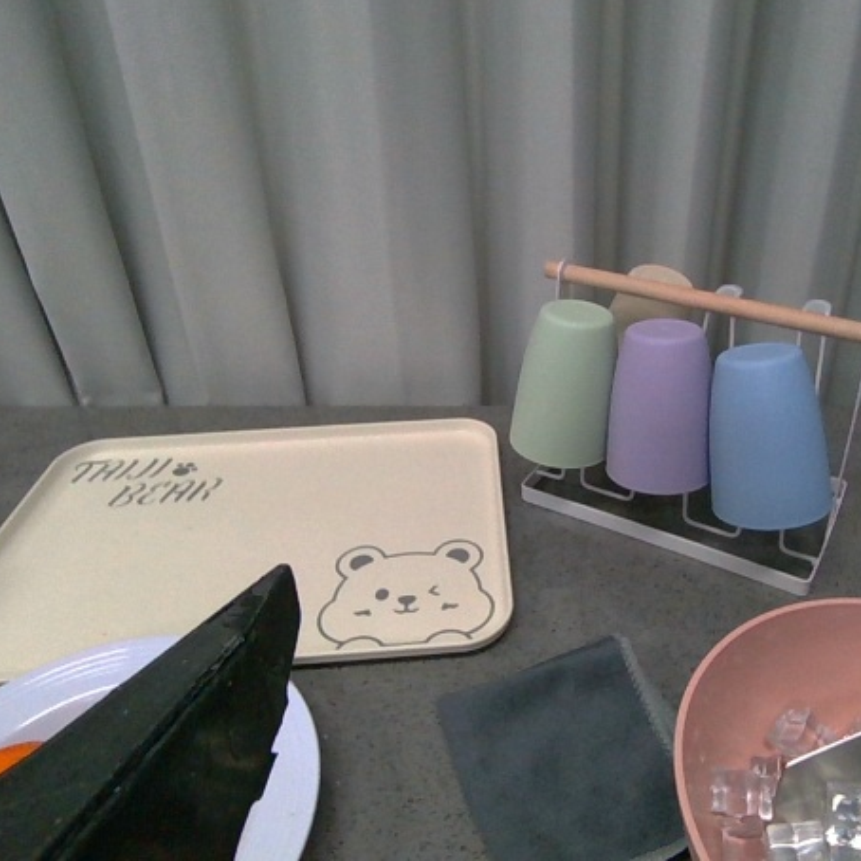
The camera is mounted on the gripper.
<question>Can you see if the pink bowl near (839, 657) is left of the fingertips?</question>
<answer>No.</answer>
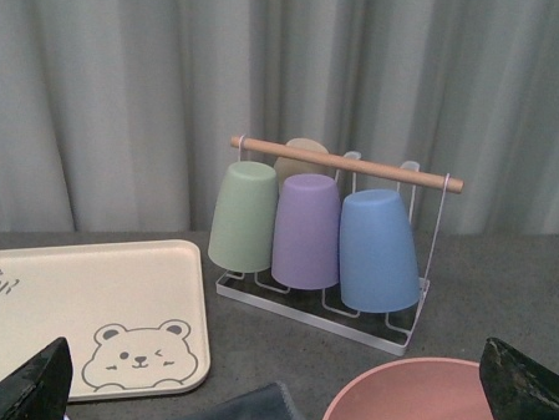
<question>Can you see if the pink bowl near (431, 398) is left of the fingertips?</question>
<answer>No.</answer>
